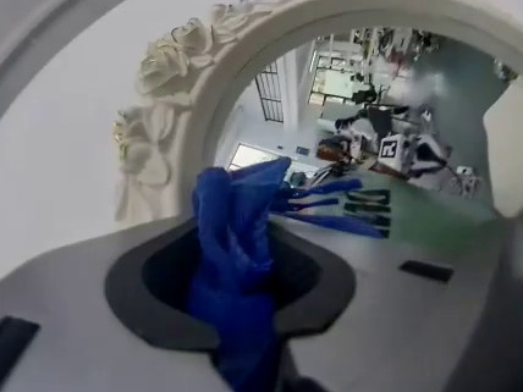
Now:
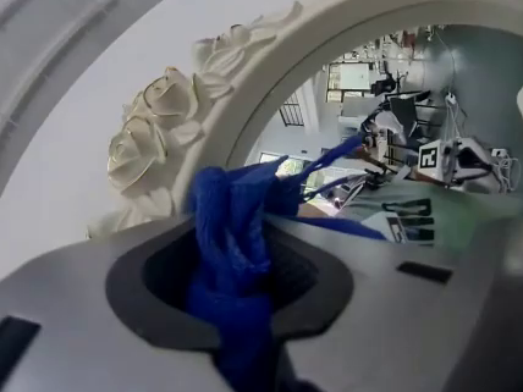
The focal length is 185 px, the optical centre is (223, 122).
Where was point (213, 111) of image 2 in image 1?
[222, 51]
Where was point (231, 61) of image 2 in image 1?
[237, 22]
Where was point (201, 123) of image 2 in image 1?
[212, 57]
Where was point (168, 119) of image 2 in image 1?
[189, 49]
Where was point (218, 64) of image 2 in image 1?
[228, 22]
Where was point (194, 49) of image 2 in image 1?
[212, 9]
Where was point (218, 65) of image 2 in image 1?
[228, 23]
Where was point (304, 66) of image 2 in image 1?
[293, 36]
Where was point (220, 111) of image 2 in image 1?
[227, 51]
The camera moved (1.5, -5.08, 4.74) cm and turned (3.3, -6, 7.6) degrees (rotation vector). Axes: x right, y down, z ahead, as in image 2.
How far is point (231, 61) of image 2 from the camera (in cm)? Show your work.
Same point in image 1: (237, 22)
Lens distortion: too large to triangulate
Estimated depth: about 13.5 cm
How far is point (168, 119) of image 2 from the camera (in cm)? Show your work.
Same point in image 1: (189, 49)
Lens distortion: small
Corrected for the turn = (189, 49) rotated by (-3.3, 6, -7.6) degrees = (201, 66)
Parallax in y = 66 - 119 = -53 px
Pixels from centre = 66 - 122 = -56 px
Depth = (focal length * move down - pixels from centre * move ahead) / parallax = (185 * (-5.08) - (-56) * 4.74) / (-53) = (-939.8 - (-265.44)) / (-53) = -674.36 / (-53) = 12.7 cm
